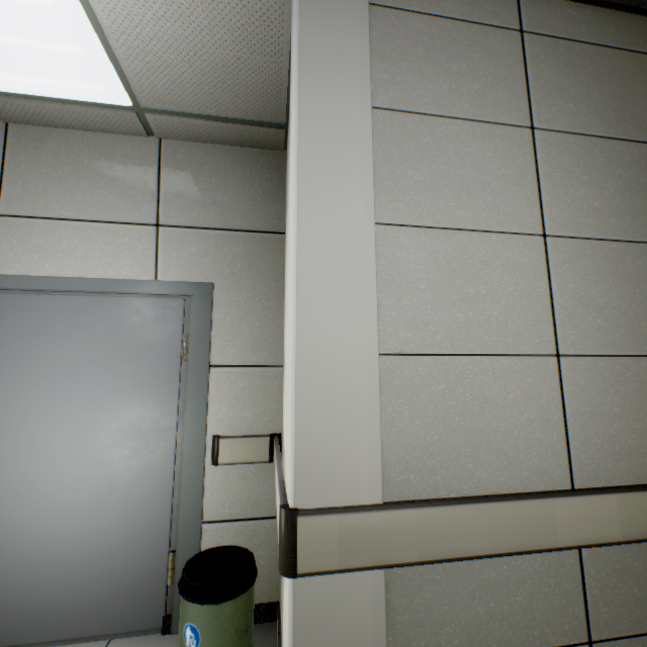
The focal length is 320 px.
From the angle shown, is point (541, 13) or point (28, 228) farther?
point (28, 228)

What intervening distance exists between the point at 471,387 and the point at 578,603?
811mm

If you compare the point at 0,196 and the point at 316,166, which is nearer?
the point at 316,166

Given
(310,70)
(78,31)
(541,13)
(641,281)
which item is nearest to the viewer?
(310,70)

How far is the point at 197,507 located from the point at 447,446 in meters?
1.73

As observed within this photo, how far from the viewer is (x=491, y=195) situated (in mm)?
1310

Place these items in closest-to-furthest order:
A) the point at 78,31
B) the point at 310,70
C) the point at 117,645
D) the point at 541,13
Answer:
the point at 310,70 → the point at 541,13 → the point at 78,31 → the point at 117,645

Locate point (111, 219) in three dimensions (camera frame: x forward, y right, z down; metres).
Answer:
(2.28, -1.49, -0.73)

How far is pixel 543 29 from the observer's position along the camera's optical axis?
4.89ft

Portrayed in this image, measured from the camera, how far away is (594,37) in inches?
60.4

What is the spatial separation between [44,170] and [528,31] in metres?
2.99

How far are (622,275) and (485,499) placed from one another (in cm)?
110

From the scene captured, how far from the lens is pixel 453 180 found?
1.29m

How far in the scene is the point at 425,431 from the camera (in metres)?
1.12

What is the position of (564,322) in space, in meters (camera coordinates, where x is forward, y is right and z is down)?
(1.27, 0.95, 0.00)

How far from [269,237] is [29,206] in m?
1.62

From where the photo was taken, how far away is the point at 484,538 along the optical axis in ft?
3.43

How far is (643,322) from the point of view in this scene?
1.33 metres

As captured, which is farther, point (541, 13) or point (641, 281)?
point (541, 13)

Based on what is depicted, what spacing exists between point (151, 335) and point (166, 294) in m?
0.29

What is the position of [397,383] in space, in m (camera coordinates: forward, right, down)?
(1.13, 0.26, 0.21)

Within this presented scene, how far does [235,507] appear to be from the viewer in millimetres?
2131

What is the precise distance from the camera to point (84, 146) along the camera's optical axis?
7.63 ft
